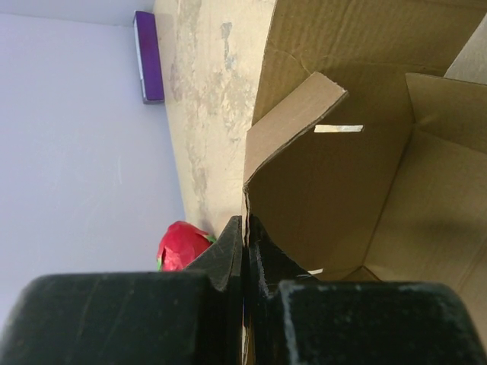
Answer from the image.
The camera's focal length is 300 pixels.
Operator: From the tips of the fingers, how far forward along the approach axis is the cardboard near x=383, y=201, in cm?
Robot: 3.5
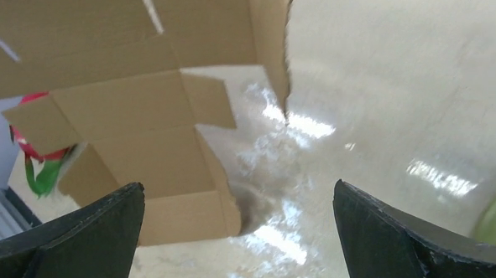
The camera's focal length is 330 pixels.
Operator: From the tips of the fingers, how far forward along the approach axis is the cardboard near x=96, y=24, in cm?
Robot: 11.2
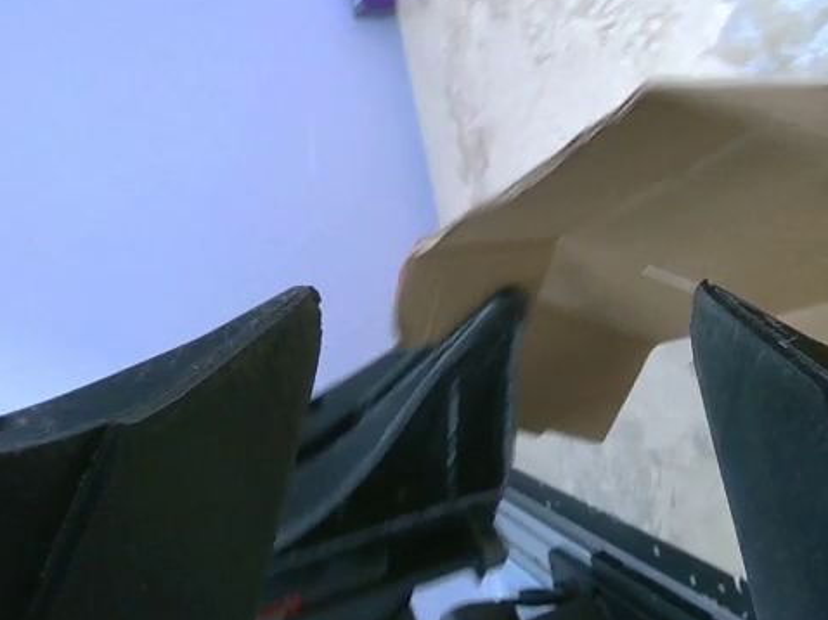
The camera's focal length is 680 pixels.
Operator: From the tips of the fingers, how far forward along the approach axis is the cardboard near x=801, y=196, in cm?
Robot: 4.7
